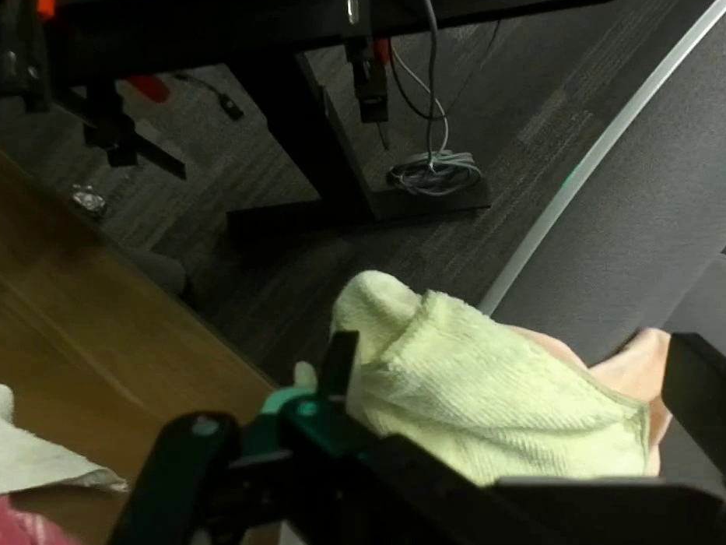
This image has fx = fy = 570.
**Question:** Work out how far the spot at (157,518) is from the camera's viewpoint. Report lengths in cm.
**Answer:** It's about 9 cm away.

**Question:** How far is the spot at (460,335) located from the spot at (203,207), in cm?
**Answer:** Around 130 cm.

**Question:** Depth reading at the spot at (464,262), in cm?
**Answer:** Somewhere near 137 cm.

**Question:** At what distance from the camera does the spot at (137,97) appear, in cm?
**Answer:** The depth is 151 cm.

**Question:** Give the range difference of the spot at (203,207) relative to the spot at (667,240). Report lengths in cm.
**Answer:** It's 116 cm farther away.

**Question:** Is the spot at (240,144) or the spot at (460,335) the nearer one?
**Answer:** The spot at (460,335).

